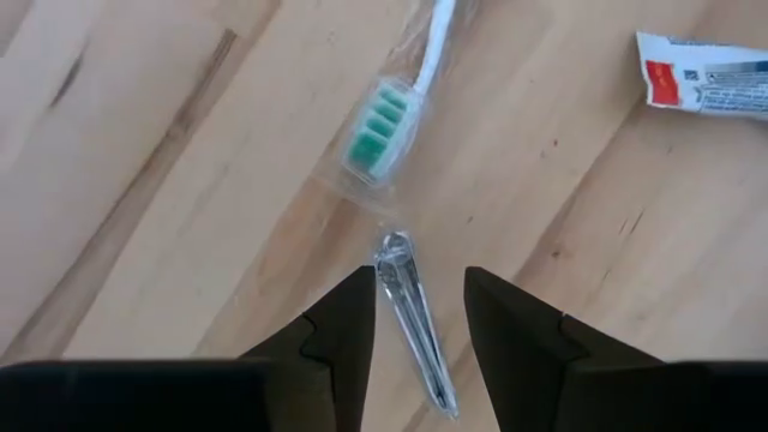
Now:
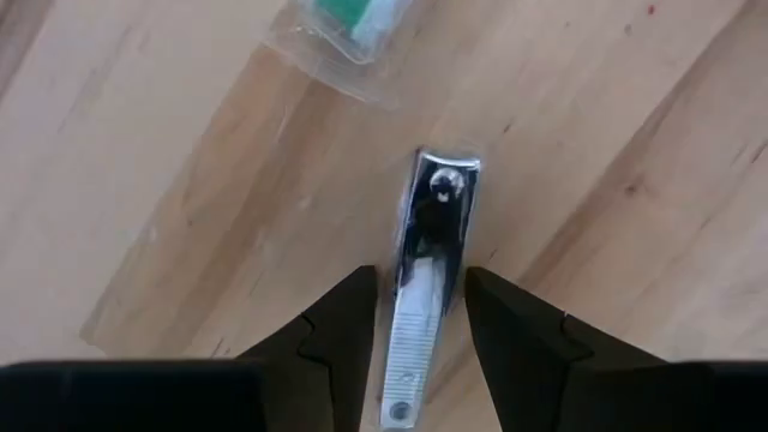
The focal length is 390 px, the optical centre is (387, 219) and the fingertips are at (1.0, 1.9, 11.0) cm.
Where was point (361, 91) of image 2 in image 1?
[374, 204]
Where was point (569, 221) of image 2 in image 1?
[517, 276]
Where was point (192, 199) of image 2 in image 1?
[263, 276]
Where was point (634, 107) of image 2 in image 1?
[551, 201]
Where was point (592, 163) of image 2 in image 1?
[528, 238]
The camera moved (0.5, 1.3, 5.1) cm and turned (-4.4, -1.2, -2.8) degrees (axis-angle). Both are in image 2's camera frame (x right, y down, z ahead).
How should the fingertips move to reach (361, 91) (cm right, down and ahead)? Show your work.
In image 1: (374, 204)
Lens distortion: small
Without the rotation = (374, 204) rotated by (4.4, 1.2, 2.8) degrees = (384, 173)
Disparity in y = 173 - 91 = 82 px
Pixels from centre = 173 - 219 = -46 px
Depth = (focal length * move down - pixels from centre * move ahead) / disparity = (390 * 1.3 - (-46) * 5.1) / 82 = (507 - (-234.6)) / 82 = 741.6 / 82 = 9.0 cm
Right of the camera = (x - centre x) * depth / focal length = (361 - 387) * 9.0 / 390 = -0.6 cm
Down from the camera = (y - centre y) * depth / focal length = (91 - 219) * 9.0 / 390 = -3.0 cm
From the fingertips = (right, down, depth) - fingertips = (-0.6, -3.0, 9.0) - (1.0, 1.9, 11.0) = (-1.6, -4.9, -2.0) cm
Between the fingers? no
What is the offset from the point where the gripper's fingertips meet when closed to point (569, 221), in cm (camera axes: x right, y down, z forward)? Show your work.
In image 1: (517, 276)
Lens distortion: small
Without the rotation = (517, 276) rotated by (4.4, 1.2, 2.8) degrees = (523, 252)
Disparity in x = 523 - 569 = -46 px
Pixels from centre = 523 - 387 = 136 px
Depth = (focal length * move right - pixels from centre * move ahead) / disparity = (390 * 0.5 - 136 * 5.1) / (-46) = (195 - 693.6) / (-46) = -498.6 / (-46) = 10.8 cm
Right of the camera = (x - centre x) * depth / focal length = (569 - 387) * 10.8 / 390 = 5.0 cm
Down from the camera = (y - centre y) * depth / focal length = (221 - 219) * 10.8 / 390 = 0.1 cm
From the fingertips = (right, down, depth) - fingertips = (5.0, 0.1, 10.8) - (1.0, 1.9, 11.0) = (4.0, -1.8, -0.2) cm
Between the fingers? maybe
